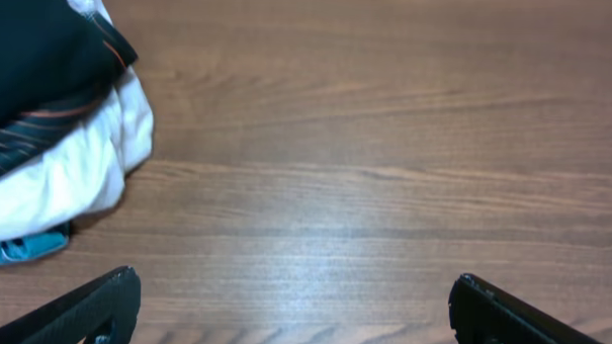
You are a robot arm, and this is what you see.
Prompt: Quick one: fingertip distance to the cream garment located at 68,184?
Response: 249 mm.

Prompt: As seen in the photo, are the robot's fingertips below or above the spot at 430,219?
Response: Below.

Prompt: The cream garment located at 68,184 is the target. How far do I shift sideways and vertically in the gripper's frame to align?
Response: 184 mm to the left, then 54 mm down.

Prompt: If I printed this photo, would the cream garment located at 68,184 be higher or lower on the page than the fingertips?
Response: Higher.

